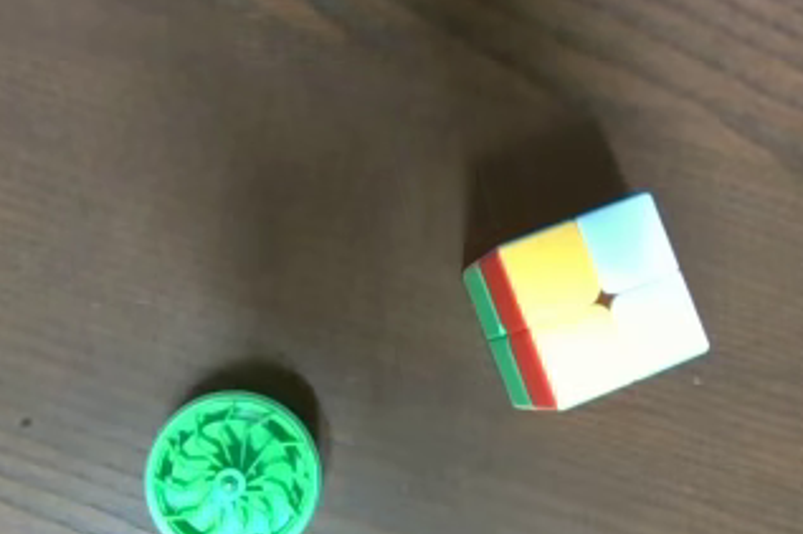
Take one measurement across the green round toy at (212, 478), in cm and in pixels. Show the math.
Real size ≈ 5.1 cm
Endpoints: (145, 478), (320, 478)
Apparent size = 320 - 145 = 175 px
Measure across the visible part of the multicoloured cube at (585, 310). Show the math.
Real size ≈ 4.9 cm
Endpoints: (553, 226), (615, 389)
Apparent size = √((615 - 553)² + (389 - 226)²) = 174 px
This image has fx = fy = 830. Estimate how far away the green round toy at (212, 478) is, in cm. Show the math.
Distance = focal length · real size / apparent size = 830 · 5.1 / 175 = 24.2 cm
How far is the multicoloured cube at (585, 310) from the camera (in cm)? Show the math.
Distance = focal length · real size / apparent size = 830 · 4.9 / 174 = 23.4 cm
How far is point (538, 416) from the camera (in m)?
0.280
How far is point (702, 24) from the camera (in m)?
0.294
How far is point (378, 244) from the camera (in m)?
0.276
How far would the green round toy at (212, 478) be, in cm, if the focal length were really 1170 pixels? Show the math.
Distance = focal length · real size / apparent size = 1170 · 5.1 / 175 = 34.1 cm
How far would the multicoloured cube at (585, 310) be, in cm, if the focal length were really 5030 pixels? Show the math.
Distance = focal length · real size / apparent size = 5030 · 4.9 / 174 = 141.6 cm
